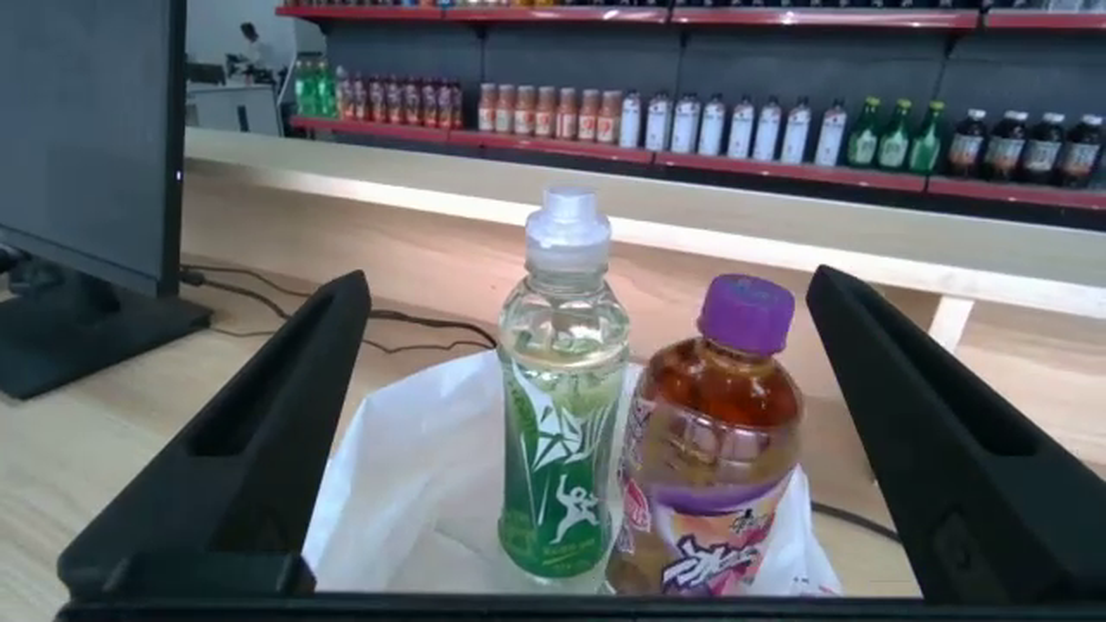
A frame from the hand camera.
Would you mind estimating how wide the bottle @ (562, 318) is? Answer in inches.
2.0 inches
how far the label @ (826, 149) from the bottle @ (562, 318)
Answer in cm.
171.3 centimeters
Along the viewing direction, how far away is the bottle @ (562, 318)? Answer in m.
0.225 meters
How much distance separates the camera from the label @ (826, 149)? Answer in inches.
65.2 inches
